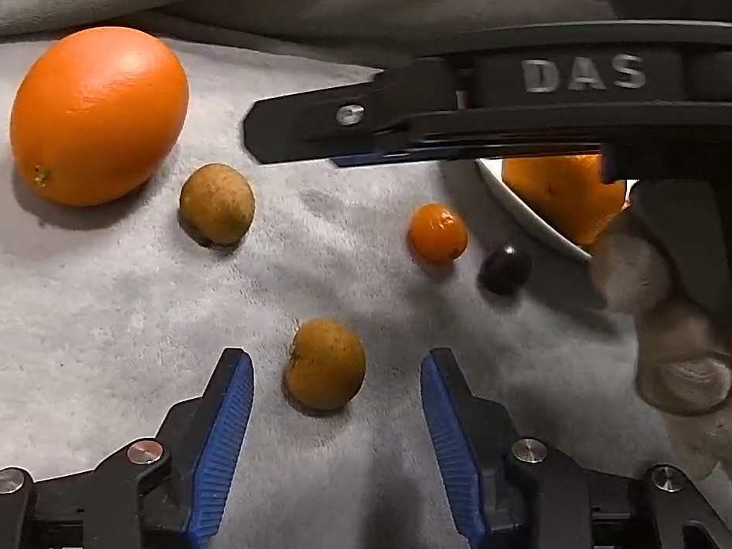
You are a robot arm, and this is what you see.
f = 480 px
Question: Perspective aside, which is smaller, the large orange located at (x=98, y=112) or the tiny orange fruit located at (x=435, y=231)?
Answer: tiny orange fruit

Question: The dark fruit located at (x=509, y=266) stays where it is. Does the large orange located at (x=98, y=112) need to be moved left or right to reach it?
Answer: right

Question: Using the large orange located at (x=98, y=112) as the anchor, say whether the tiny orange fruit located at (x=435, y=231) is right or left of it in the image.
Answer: right

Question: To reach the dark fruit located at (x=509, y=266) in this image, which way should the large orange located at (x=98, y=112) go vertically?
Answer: down

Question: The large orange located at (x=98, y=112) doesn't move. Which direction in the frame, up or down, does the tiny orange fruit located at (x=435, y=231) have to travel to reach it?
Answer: up

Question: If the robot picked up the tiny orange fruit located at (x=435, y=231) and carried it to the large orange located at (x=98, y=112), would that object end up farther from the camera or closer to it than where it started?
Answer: closer

